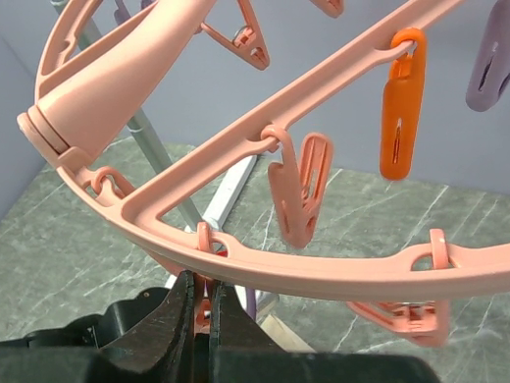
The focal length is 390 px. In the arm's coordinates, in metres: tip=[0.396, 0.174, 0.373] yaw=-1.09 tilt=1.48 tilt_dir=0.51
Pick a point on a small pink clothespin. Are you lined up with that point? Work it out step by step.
Small pink clothespin: pixel (296, 187)
Going straight down, the gripper lands at: (206, 281)
Offset right in the image ≈ 0.039 m
Offset up in the image ≈ 0.032 m
Image right, in the arm's axes = (cos(yaw), sin(yaw)) = (cos(-1.09), sin(-1.09)) = (0.462, -0.887)
Image up, in the arm's axes = (-sin(yaw), cos(yaw)) = (0.887, 0.462)
Move = offset right × image right + offset up × image up = 0.039 × (0.462, -0.887) + 0.032 × (0.887, 0.462) = (0.046, -0.020) m
Goal = tip + move = (0.396, 0.174) + (0.046, -0.020) = (0.442, 0.154) m
Length of the move = √(0.046² + (-0.020)²) = 0.050 m
Lined up (within 0.02 m)? 0.050 ≥ 0.02, so no
